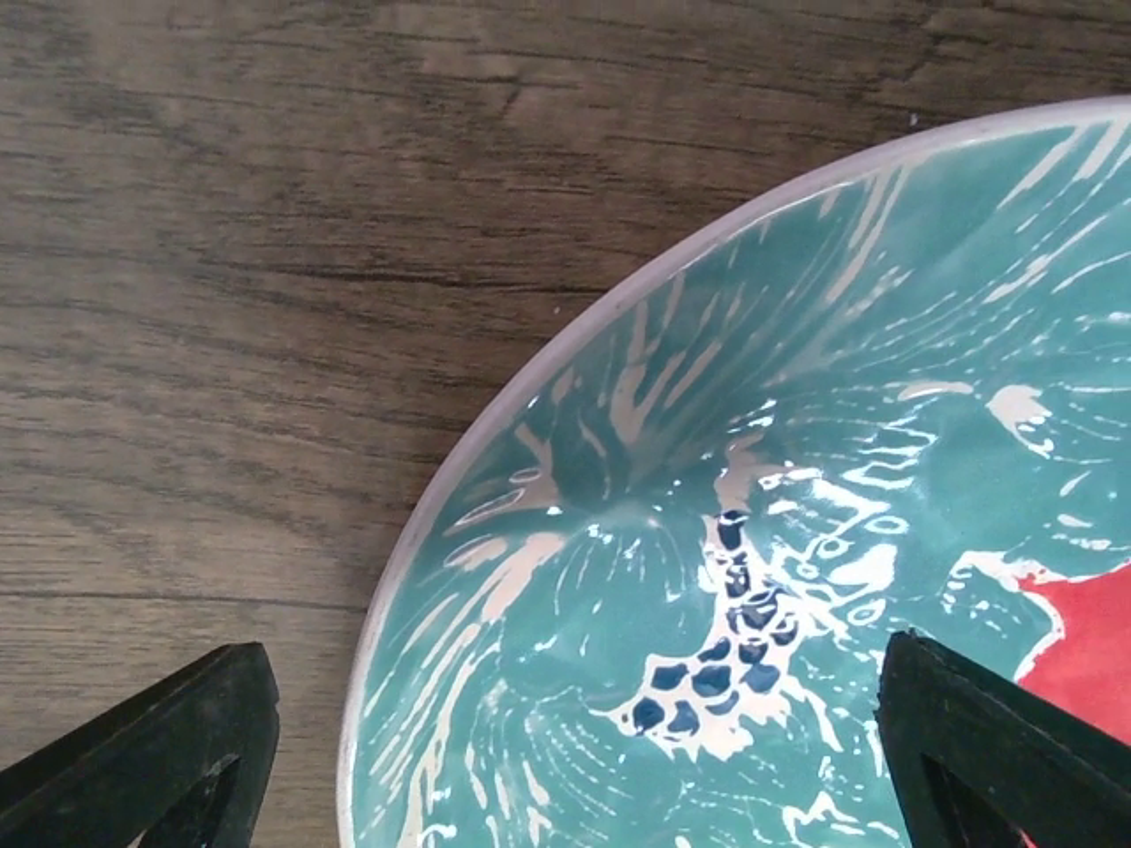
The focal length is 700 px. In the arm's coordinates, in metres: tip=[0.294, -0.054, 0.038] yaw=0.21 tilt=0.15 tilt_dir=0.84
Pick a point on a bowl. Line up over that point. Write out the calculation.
Bowl: at (834, 428)
Spot straight below the gripper: (564, 617)
Gap right in the image ≈ 0.042 m
Gap up in the image ≈ 0.028 m
Image right, in the arm's axes = (cos(yaw), sin(yaw)) = (cos(0.21), sin(0.21)) = (0.978, 0.208)
Image up, in the arm's axes = (-sin(yaw), cos(yaw)) = (-0.208, 0.978)
Move = gap right · image right + gap up · image up = 0.042 · (0.978, 0.208) + 0.028 · (-0.208, 0.978) = (0.035, 0.036) m
Target = tip + move = (0.294, -0.054) + (0.035, 0.036) = (0.329, -0.018) m
Distance to move = √(0.035² + 0.036²) = 0.050 m
Lined up already (within 0.02 m)? 0.050 ≥ 0.02, so no
